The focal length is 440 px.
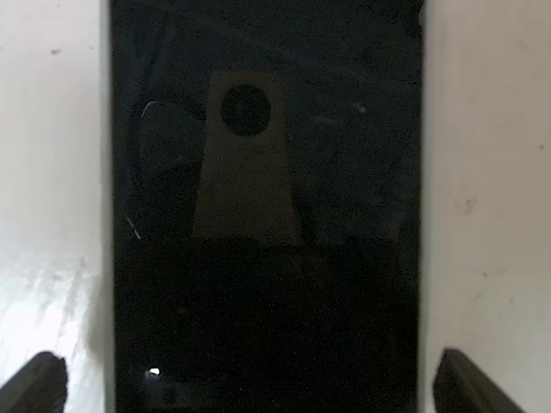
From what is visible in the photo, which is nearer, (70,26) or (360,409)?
(70,26)

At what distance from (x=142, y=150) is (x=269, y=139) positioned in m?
0.03

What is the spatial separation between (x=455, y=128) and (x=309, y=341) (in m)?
0.06

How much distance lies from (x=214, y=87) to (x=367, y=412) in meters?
0.09

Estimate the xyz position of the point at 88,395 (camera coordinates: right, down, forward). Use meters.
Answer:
(-0.046, 0.042, 0.113)

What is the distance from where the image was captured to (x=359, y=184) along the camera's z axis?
110 millimetres

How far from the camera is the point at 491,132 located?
11.1 cm

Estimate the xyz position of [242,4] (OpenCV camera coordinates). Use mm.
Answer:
(-8, -46, 99)

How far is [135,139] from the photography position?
103mm

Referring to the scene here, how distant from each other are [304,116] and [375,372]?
0.205 feet

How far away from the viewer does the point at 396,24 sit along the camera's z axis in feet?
0.34

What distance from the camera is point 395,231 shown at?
0.11 metres

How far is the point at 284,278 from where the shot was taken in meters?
0.11

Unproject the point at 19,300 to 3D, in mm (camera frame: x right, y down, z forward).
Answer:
(-62, 21, 107)

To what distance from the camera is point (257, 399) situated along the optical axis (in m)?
0.12

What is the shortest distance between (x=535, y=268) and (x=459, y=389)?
0.144 ft

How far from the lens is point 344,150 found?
10.8 centimetres

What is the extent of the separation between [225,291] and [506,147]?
0.08m

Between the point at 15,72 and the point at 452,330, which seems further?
the point at 452,330

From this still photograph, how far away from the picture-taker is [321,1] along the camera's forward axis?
10.1 cm
